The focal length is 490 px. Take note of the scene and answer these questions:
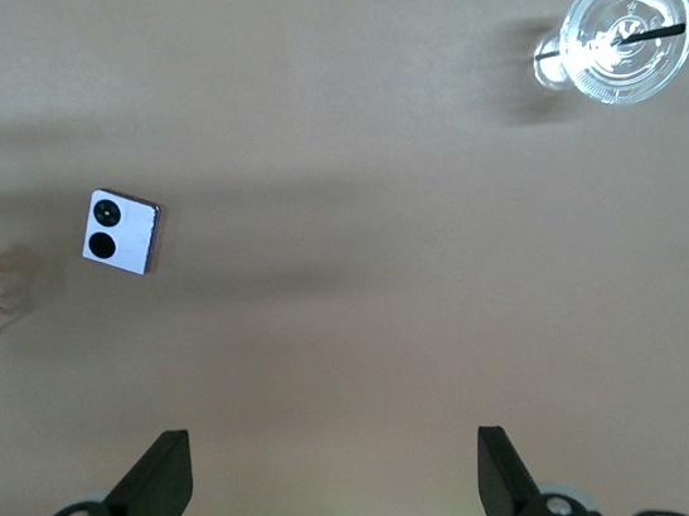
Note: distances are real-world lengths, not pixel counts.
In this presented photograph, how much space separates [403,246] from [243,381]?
268 mm

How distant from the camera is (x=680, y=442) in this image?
0.59 metres

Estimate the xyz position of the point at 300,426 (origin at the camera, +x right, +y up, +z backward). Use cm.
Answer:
(-5.6, -21.8, -63.3)

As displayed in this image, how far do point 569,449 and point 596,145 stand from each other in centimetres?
38.0

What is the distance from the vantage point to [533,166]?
520mm

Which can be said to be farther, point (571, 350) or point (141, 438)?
point (141, 438)

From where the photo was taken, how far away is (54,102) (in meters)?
0.55

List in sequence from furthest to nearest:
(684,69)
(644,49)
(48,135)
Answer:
1. (48,135)
2. (684,69)
3. (644,49)

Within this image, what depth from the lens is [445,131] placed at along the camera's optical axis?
1.703 feet

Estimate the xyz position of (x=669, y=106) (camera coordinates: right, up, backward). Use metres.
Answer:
(0.340, 0.159, -0.490)

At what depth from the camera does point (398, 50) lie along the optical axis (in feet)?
1.65

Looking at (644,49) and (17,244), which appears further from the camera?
(17,244)

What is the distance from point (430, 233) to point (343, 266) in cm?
10.7

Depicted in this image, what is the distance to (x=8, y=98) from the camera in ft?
1.82

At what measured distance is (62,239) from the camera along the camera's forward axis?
595 millimetres

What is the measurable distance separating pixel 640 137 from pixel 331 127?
0.33 metres

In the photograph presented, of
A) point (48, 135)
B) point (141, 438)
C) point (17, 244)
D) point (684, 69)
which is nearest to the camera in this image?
point (684, 69)

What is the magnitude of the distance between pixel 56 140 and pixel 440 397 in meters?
0.54

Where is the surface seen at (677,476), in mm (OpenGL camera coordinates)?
(429, -282, -602)

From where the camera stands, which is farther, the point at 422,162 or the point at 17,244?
the point at 17,244

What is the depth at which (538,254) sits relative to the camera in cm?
54.5

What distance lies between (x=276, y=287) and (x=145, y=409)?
25.2cm

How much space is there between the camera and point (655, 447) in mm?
594
